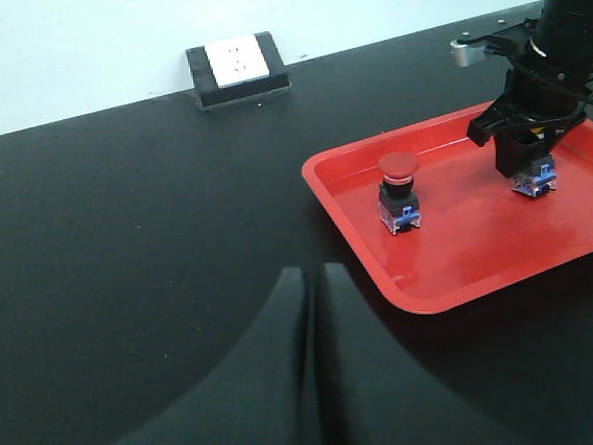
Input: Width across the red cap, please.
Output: Best guess: 3.4 cm.
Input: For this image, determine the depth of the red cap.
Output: About 47.9 cm from the camera.
